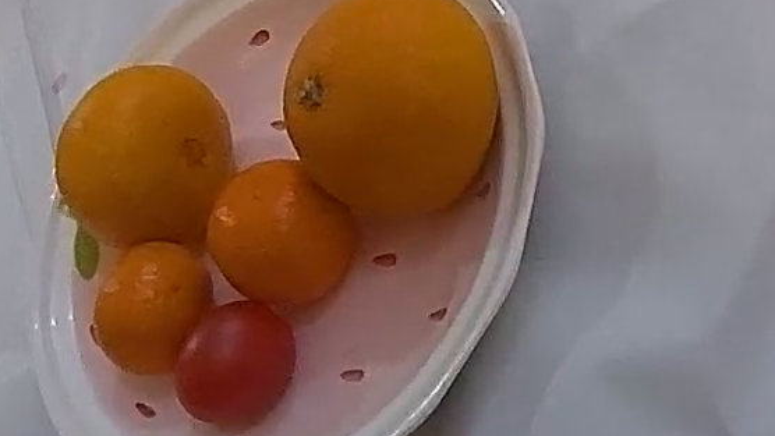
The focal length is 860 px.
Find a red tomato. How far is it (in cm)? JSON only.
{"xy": [233, 367], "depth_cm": 24.1}
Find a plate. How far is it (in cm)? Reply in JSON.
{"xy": [403, 322], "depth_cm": 24.2}
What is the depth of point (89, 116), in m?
0.26
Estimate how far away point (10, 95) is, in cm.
35.8
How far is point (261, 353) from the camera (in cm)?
24.3
